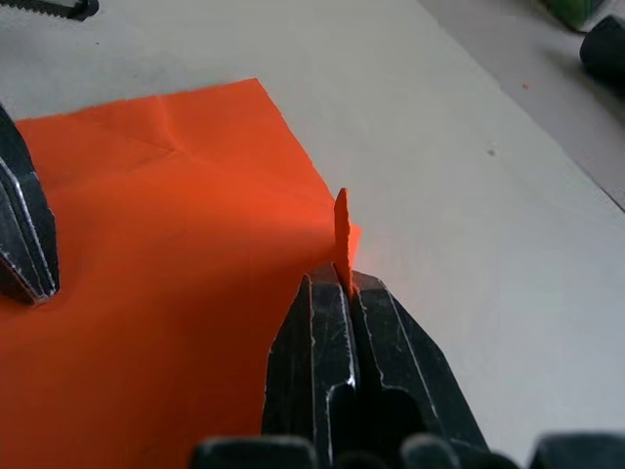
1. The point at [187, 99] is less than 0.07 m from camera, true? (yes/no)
No
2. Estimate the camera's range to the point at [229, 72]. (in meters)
Somewhere near 0.165 m.
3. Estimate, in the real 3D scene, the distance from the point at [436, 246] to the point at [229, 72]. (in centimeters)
roughly 11.3 cm
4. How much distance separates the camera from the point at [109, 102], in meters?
Roughly 0.138 m.
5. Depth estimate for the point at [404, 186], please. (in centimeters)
Somewhere near 15.7 cm.
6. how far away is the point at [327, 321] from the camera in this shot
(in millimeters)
Approximately 68 mm.
